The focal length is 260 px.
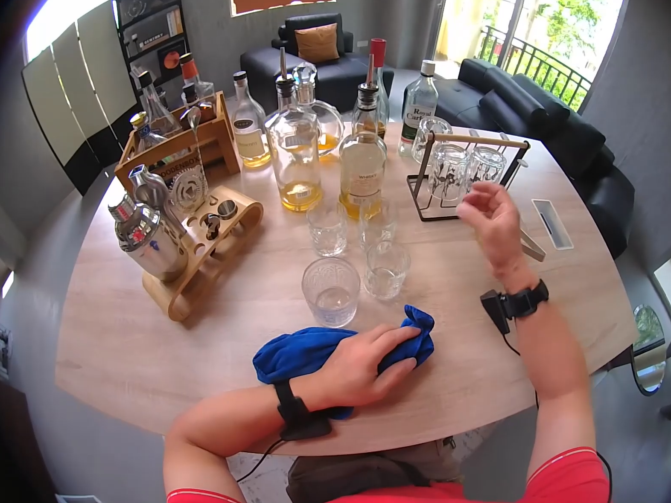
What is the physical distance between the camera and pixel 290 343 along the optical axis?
0.355 meters

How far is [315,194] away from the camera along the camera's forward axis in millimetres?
519

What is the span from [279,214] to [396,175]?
28.0 cm

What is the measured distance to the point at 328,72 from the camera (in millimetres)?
1623

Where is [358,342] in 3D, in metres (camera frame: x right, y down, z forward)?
(0.028, 0.116, 0.321)

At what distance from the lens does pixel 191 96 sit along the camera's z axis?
0.424 m

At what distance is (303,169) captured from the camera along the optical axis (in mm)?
530

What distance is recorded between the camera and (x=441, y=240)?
485mm

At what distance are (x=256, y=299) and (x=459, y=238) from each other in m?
0.405

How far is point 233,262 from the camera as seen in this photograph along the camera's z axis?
1.527 feet

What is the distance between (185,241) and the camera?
418mm

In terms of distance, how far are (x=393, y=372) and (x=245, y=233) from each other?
36.7 cm

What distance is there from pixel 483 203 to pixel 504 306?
16.4cm

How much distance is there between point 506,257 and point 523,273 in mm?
35

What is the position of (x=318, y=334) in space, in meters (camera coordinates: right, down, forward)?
(-0.027, 0.120, 0.366)

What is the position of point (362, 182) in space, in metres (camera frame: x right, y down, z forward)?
(0.045, -0.115, 0.426)

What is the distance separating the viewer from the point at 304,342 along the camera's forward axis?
1.161 feet

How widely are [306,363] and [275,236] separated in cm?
25.5
